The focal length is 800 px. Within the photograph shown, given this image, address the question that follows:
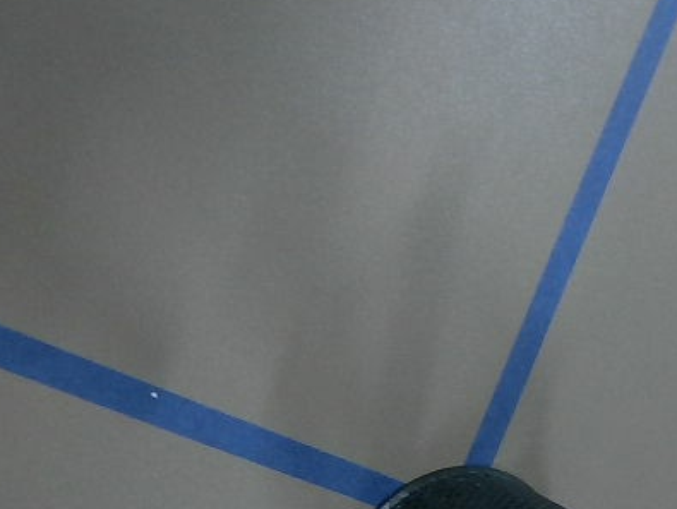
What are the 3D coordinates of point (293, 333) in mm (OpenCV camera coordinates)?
(-13, 23, 229)

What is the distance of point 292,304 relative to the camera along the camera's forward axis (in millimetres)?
229

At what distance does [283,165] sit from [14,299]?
78 millimetres

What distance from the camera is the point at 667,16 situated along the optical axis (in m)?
0.265

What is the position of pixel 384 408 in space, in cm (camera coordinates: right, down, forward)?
(1.4, 4.7, 23.9)

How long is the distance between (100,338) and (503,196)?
126 millimetres

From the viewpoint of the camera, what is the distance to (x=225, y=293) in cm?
22.3

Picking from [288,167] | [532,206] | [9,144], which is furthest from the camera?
[532,206]

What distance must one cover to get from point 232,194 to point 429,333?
0.072 metres

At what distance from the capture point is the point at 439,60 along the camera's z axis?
0.789 feet

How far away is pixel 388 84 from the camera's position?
23.6 cm

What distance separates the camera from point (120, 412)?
0.216 metres

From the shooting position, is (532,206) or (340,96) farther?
(532,206)

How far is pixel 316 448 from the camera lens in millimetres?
232

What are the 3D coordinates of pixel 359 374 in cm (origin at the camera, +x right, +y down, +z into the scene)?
(0.6, 3.6, 23.6)

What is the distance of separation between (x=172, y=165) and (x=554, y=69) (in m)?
0.123

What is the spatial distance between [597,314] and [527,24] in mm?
96

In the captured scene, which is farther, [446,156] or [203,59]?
[446,156]

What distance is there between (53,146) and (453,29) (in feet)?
0.386

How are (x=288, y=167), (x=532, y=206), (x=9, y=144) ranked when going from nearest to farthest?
(x=9, y=144) < (x=288, y=167) < (x=532, y=206)

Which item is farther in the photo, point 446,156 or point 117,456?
point 446,156

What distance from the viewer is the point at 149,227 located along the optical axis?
217mm

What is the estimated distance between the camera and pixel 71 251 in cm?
21.1
